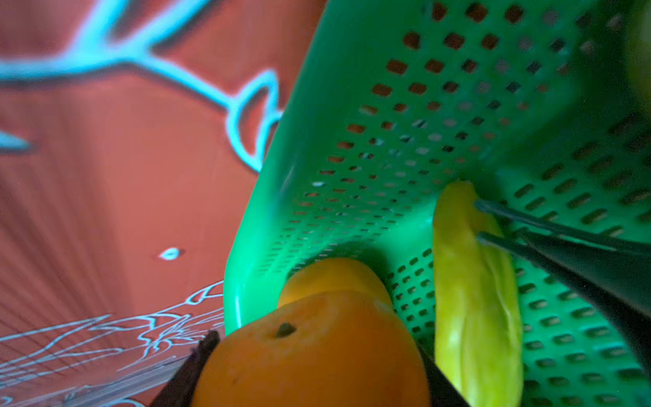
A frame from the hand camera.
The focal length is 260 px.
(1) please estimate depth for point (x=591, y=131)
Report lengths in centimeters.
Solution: 9.9cm
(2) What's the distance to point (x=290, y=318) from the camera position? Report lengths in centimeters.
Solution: 8.0cm
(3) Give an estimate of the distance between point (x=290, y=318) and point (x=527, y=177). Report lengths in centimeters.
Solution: 11.1cm
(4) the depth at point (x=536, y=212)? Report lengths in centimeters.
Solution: 11.6cm
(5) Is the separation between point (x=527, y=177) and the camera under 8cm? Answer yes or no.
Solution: No
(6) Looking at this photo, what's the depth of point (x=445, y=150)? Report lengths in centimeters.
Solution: 11.6cm
